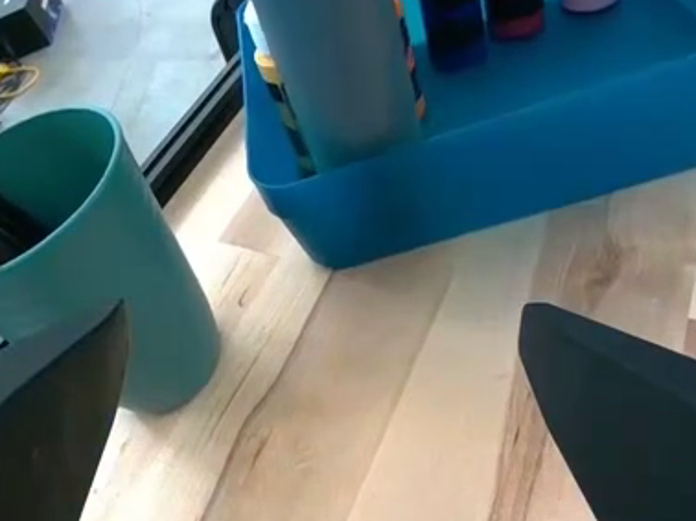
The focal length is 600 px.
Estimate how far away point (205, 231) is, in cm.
34.3
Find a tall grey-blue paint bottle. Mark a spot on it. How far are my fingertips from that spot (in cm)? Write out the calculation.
Where the fingertips would meet: pixel (327, 325), depth: about 11.0 cm
Tall grey-blue paint bottle: pixel (323, 41), depth: about 20.7 cm
Ahead = object depth - fingertip depth = 20.7 - 11.0 = 9.7 cm
Right of the fingertips: about 0.8 cm
Down from the fingertips: about -8.2 cm
Distance = sqrt(ahead^2 + right^2 + down^2) = sqrt(9.7^2 + 0.8^2 + (-8.2)^2) = 12.7 cm
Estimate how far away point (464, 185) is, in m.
0.251
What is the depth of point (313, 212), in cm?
25.5
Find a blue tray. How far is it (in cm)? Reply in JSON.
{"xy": [636, 124], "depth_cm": 23.5}
